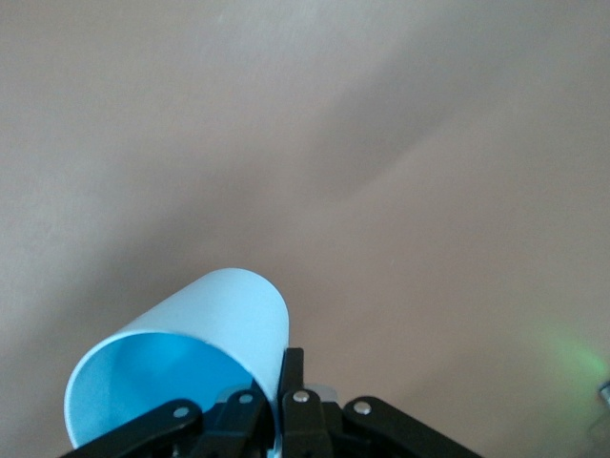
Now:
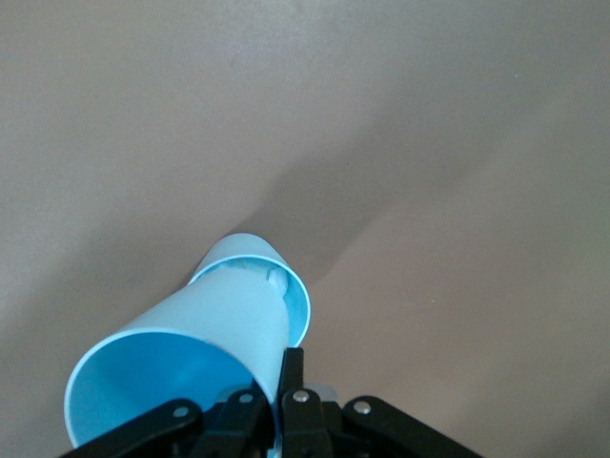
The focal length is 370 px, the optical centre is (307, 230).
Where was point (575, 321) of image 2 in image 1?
[441, 416]
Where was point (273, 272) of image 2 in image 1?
hidden
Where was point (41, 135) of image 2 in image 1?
[33, 314]
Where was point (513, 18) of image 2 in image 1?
[387, 224]
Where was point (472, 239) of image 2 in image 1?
[356, 366]
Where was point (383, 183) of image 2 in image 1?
hidden
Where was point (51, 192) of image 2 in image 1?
[41, 347]
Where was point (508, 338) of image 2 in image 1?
hidden
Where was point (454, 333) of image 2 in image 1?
hidden
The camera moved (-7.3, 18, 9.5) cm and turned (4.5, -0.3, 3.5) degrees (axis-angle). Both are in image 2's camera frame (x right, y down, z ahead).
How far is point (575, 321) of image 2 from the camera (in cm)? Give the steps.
Match in image 1: (441, 416)
Lens distortion: small
With the camera's turn undone = (441, 416) rotated by (-4.5, 0.3, -3.5) degrees = (462, 445)
Shift in y = 445 - 321 = 124 px
Pixels from centre = 445 - 230 = 215 px
Depth = (focal length × move down - pixels from centre × move ahead) / shift = (370 × 18 - 215 × 9.5) / 124 = (6660 - 2042.5) / 124 = 4617.5 / 124 = 37.2 cm
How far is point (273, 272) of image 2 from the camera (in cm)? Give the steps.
Match in image 1: hidden, so can't triangulate
Estimated depth ≈ 22.7 cm
